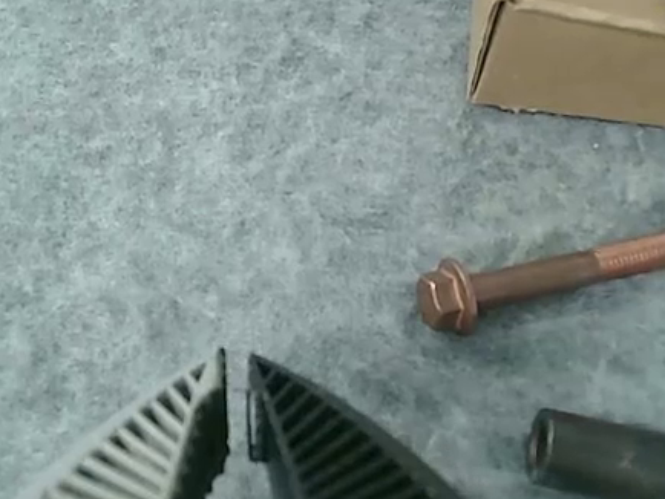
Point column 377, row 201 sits 196 millimetres from the camera.
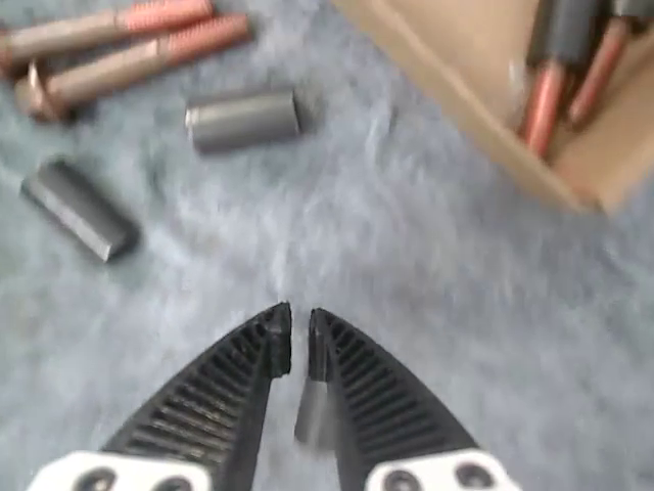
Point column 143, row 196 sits 159 millimetres from the camera.
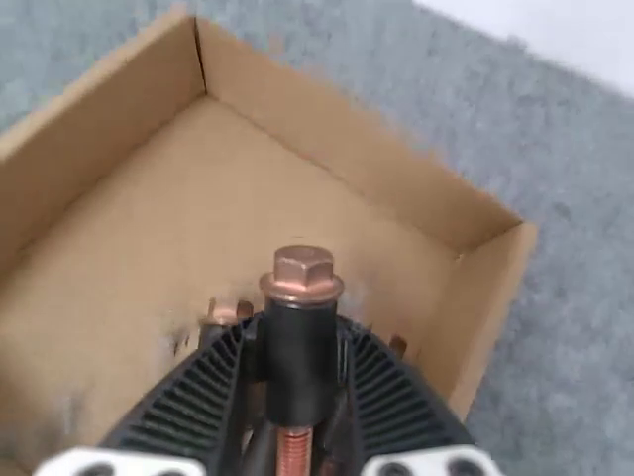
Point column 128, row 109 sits 172 millimetres from the camera.
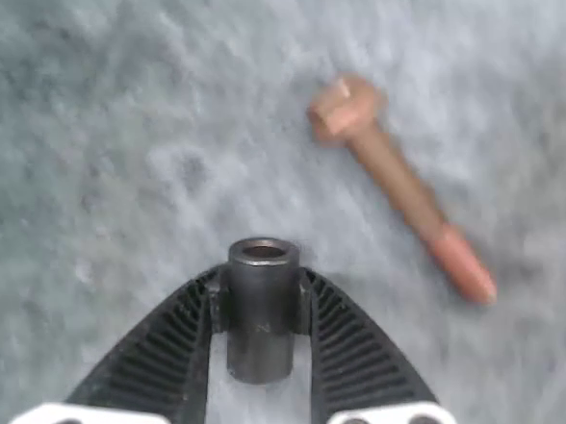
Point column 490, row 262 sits 117 millimetres from the camera.
